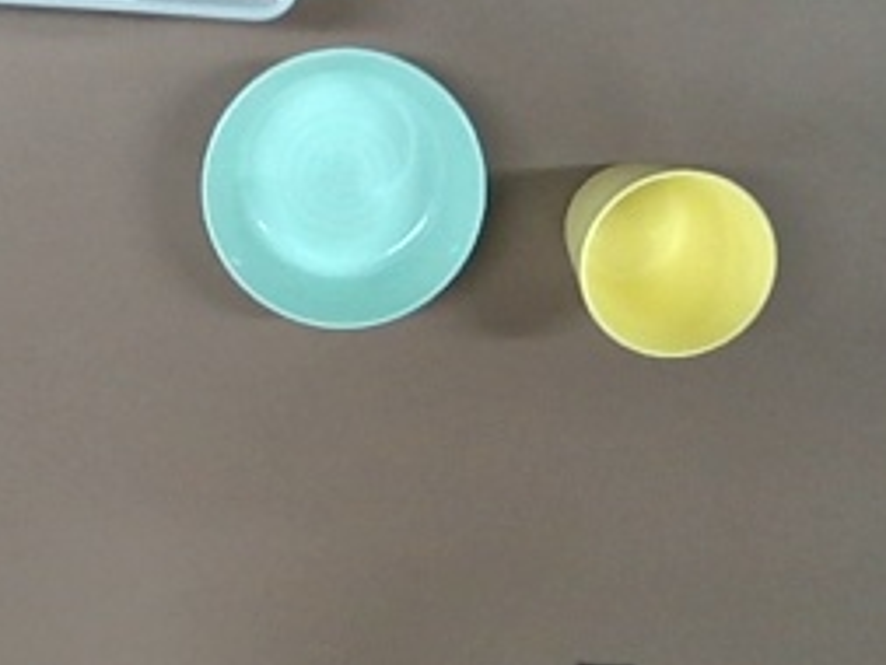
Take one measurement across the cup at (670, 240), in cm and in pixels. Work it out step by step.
Physical size ≈ 7.8 cm
Endpoints: (670, 169), (670, 358)
Size in the image = 358 − 169 = 189 px
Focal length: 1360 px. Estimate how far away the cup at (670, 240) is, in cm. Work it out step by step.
Depth = focal length × physical size / size in the image = 1360 × 7.8 / 189 = 56.1 cm
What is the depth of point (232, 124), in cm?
58.4
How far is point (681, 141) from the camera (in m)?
0.608
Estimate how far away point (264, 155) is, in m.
0.610
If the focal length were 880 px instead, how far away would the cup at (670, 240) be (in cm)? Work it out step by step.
Depth = focal length × physical size / size in the image = 880 × 7.8 / 189 = 36.3 cm
